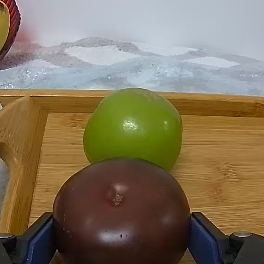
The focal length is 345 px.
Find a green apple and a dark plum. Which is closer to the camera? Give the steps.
Green apple: pixel (132, 127), depth ≈ 18.4 cm
Dark plum: pixel (120, 222), depth ≈ 12.3 cm
Compare the depths: 12.3 < 18.4
Closer to the camera: dark plum
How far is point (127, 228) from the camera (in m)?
0.12
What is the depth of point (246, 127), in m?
0.29
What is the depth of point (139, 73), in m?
0.40
